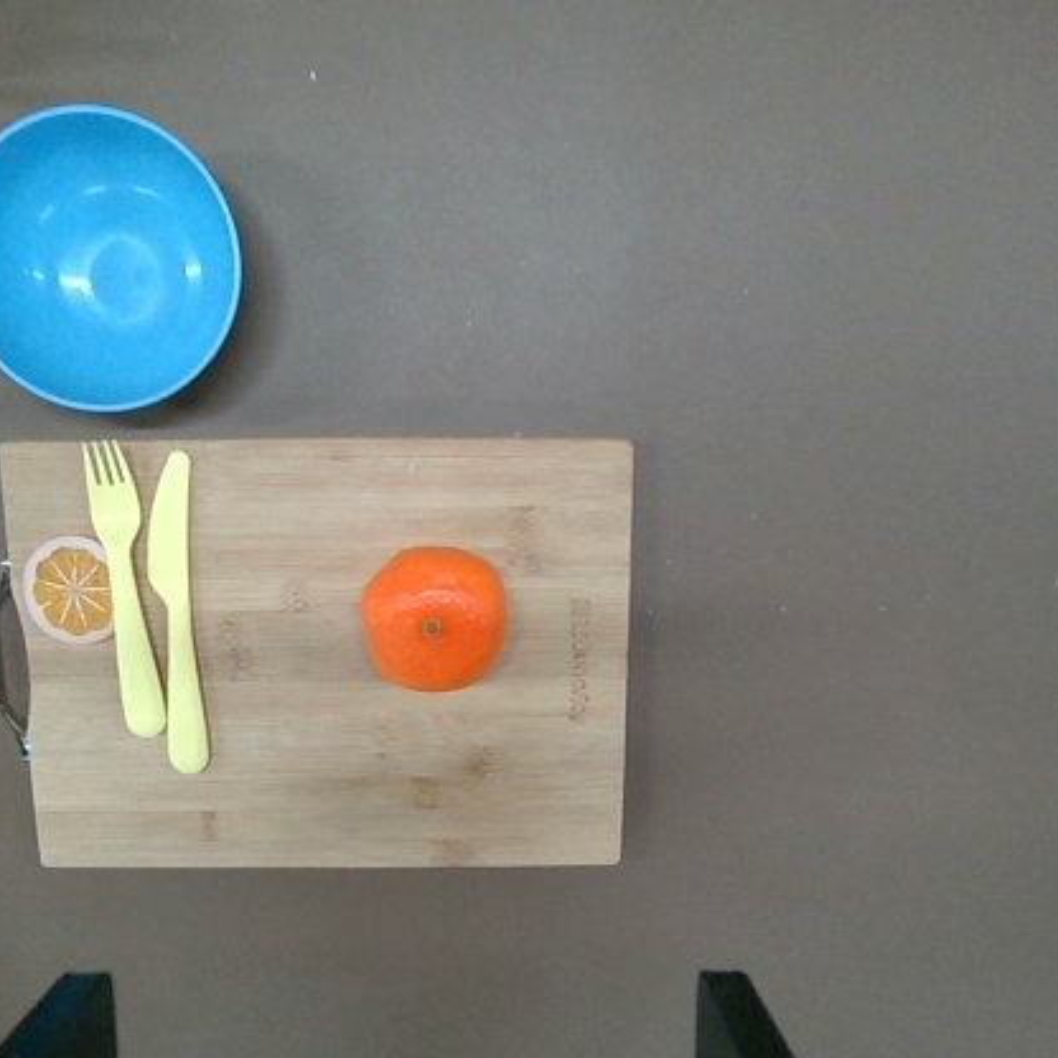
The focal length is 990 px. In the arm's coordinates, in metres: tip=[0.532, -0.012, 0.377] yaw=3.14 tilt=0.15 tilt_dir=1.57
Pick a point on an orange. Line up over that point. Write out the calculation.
Orange: pixel (438, 604)
Where the gripper would land: (448, 598)
Gap right in the picture ≈ -0.004 m
Gap up in the picture ≈ -0.003 m
Picture right, in the arm's axes = (cos(yaw), sin(yaw)) = (cos(3.14), sin(3.14)) = (-1.000, 0.002)
Picture up, in the arm's axes = (-sin(yaw), cos(yaw)) = (-0.002, -1.000)
Move = gap right × picture right + gap up × picture up = -0.004 × (-1.000, 0.002) + (-0.003) × (-0.002, -1.000) = (0.004, 0.003) m
Target = tip + move = (0.532, -0.012) + (0.004, 0.003) = (0.536, -0.009) m
Distance to move = √(0.004² + 0.003²) = 0.005 m
Lined up before the move (within 0.02 m)? 0.005 < 0.02, so yes
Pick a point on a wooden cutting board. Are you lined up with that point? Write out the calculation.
Wooden cutting board: pixel (342, 769)
Where the gripper would land: (448, 598)
Gap right in the picture ≈ -0.062 m
Gap up in the picture ≈ -0.106 m
Picture right, in the arm's axes = (cos(yaw), sin(yaw)) = (cos(3.14), sin(3.14)) = (-1.000, 0.002)
Picture up, in the arm's axes = (-sin(yaw), cos(yaw)) = (-0.002, -1.000)
Move = gap right × picture right + gap up × picture up = -0.062 × (-1.000, 0.002) + (-0.106) × (-0.002, -1.000) = (0.062, 0.106) m
Target = tip + move = (0.532, -0.012) + (0.062, 0.106) = (0.594, 0.094) m
Distance to move = √(0.062² + 0.106²) = 0.123 m
Lined up (within 0.02 m)? 0.123 ≥ 0.02, so no
